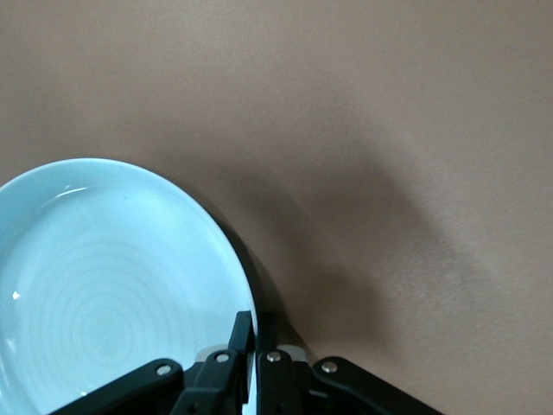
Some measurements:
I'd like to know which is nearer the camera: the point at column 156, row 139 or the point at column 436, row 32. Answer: point at column 436, row 32
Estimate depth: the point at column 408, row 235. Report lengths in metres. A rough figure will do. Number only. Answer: 0.15
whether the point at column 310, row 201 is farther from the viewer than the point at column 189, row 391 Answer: yep
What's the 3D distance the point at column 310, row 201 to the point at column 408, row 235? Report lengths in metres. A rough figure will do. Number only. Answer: 0.05
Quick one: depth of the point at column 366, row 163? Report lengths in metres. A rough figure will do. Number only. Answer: 0.15
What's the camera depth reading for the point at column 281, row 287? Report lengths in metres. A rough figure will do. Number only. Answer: 0.16
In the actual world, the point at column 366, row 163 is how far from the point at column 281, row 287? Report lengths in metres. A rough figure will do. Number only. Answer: 0.07
